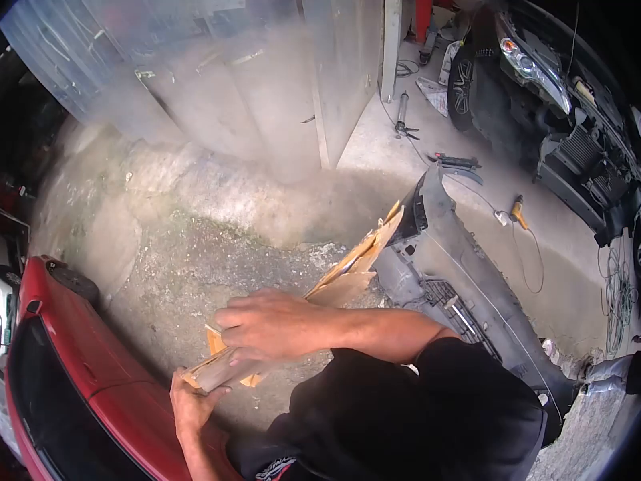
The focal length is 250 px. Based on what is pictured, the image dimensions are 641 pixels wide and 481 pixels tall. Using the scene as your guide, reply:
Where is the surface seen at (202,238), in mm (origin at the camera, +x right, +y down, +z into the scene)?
(-945, -24, 1813)

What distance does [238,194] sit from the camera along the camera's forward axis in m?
1.78

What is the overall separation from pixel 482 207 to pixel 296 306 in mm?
1696

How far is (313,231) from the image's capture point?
162.6cm

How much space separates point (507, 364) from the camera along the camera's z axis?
1.07m

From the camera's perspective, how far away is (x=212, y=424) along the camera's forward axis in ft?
3.85

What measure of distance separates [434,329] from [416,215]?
65.4 centimetres

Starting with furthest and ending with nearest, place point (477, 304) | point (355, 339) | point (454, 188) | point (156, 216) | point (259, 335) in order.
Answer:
point (156, 216)
point (454, 188)
point (477, 304)
point (355, 339)
point (259, 335)

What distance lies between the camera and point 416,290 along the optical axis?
54.77 inches

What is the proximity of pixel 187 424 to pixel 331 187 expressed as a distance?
5.186ft

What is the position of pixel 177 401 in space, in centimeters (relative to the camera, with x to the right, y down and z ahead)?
(-25.7, 29.7, 32.1)

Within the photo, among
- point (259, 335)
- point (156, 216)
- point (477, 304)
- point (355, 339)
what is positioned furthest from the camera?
point (156, 216)

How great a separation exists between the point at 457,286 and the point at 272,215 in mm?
1329

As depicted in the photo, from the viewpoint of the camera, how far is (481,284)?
1.23m

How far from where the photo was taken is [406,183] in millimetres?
1620

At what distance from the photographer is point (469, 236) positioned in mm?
1169

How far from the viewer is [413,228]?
34.82 inches

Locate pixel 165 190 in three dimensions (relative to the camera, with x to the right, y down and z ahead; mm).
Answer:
(-1475, -504, 1979)

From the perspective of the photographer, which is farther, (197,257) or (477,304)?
(197,257)

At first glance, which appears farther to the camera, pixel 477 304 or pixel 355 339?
pixel 477 304

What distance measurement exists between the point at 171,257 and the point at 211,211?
53.6cm

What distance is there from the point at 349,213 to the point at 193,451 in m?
1.50

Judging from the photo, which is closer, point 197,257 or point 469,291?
point 469,291
